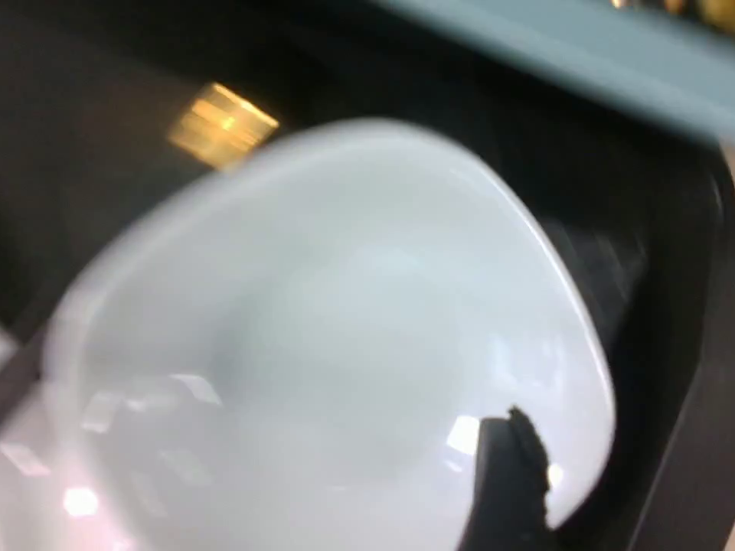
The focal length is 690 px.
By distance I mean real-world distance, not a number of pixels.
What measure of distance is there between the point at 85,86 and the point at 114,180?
2.8cm

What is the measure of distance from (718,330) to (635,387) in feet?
0.099

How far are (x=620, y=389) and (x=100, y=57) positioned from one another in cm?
18.5

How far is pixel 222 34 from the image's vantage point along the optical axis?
20.3 centimetres

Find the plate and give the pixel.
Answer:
[314,345]

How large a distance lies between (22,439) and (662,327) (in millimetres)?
198

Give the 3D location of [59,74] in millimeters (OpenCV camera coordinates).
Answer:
(-88, -58, 204)

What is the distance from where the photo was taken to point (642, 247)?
21.4cm

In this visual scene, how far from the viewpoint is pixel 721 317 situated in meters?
0.208

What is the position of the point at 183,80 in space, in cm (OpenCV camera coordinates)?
(-5.3, -5.6, 20.5)

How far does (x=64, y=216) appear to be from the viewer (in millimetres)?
208

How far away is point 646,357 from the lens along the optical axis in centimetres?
21.5

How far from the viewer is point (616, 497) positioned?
0.215 metres

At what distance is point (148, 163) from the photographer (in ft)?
0.679

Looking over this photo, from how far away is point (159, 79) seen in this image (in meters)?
0.205
